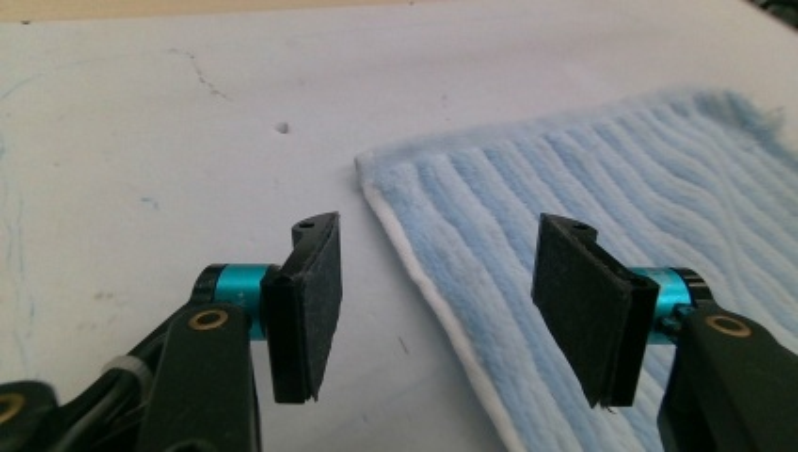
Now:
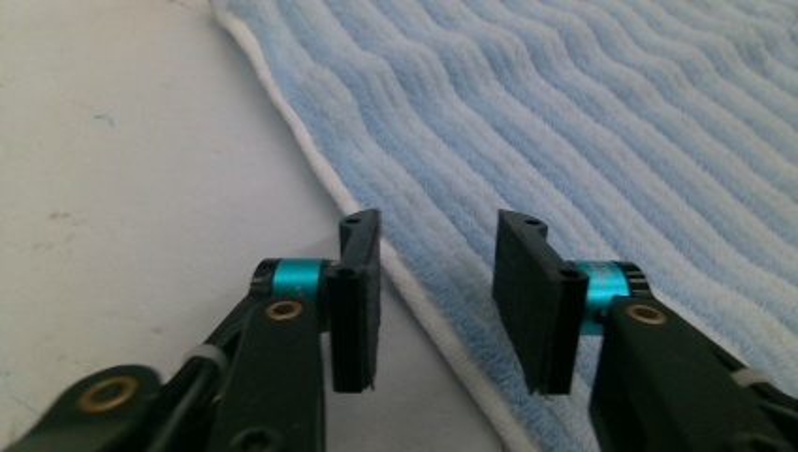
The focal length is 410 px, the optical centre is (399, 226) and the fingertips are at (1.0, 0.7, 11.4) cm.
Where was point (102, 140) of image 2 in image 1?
[145, 222]
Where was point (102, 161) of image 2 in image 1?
[146, 243]
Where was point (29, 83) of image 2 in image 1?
[82, 163]
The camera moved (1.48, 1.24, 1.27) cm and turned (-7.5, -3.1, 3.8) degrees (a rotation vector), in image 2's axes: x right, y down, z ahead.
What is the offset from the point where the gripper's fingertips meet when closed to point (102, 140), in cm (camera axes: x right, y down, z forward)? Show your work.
In image 1: (145, 222)
Lens distortion: small
Without the rotation = (145, 222) rotated by (7.5, 3.1, -3.8) degrees = (172, 185)
Shift in x = 172 − 102 = 70 px
Pixels from centre = 172 − 399 = -227 px
Depth = (focal length × move right − pixels from centre × move ahead) ÷ shift = (410 × 1.48 − (-227) × 1.27) ÷ 70 = (606.8 − (-288.29)) ÷ 70 = 895.09 ÷ 70 = 12.8 cm
Right of the camera = (x − centre x) × depth ÷ focal length = (102 − 399) × 12.8 ÷ 410 = -9.3 cm
Down from the camera = (y − centre y) × depth ÷ focal length = (140 − 226) × 12.8 ÷ 410 = -2.7 cm
Offset = (right, down, depth) − fingertips = (-9.3, -2.7, 12.8) − (1.0, 0.7, 11.4) = (-10.3, -3.4, 1.4) cm
Between the fingers? no
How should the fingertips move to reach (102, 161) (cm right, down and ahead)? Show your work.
In image 1: (146, 243)
Lens distortion: small
Without the rotation = (146, 243) rotated by (7.5, 3.1, -3.8) degrees = (175, 205)
Shift in x = 175 − 102 = 73 px
Pixels from centre = 175 − 399 = -224 px
Depth = (focal length × move right − pixels from centre × move ahead) ÷ shift = (410 × 1.48 − (-224) × 1.27) ÷ 73 = (606.8 − (-284.48)) ÷ 73 = 891.28 ÷ 73 = 12.2 cm
Right of the camera = (x − centre x) × depth ÷ focal length = (102 − 399) × 12.2 ÷ 410 = -8.8 cm
Down from the camera = (y − centre y) × depth ÷ focal length = (161 − 226) × 12.2 ÷ 410 = -1.9 cm
Offset = (right, down, depth) − fingertips = (-8.8, -1.9, 12.2) − (1.0, 0.7, 11.4) = (-9.8, -2.6, 0.8) cm
Between the fingers? no
